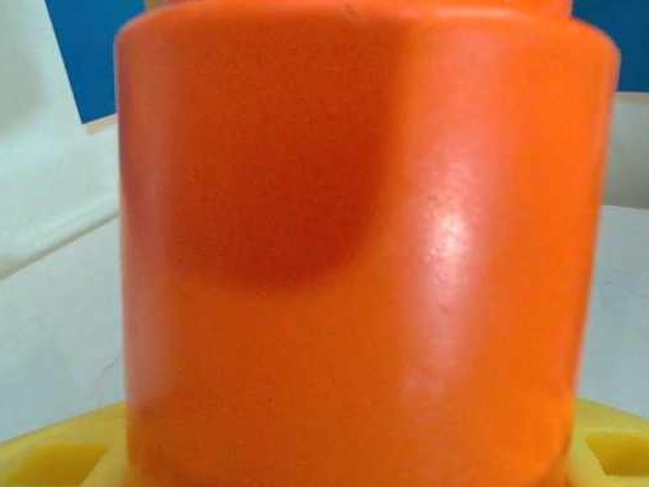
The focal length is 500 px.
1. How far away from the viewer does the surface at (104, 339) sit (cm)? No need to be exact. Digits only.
45
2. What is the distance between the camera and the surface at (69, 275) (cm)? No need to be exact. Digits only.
55
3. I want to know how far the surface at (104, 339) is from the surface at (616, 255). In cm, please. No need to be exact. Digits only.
50
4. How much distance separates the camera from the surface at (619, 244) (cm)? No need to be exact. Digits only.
51
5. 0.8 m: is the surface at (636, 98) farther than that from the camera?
no
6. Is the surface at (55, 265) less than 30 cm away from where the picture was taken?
no
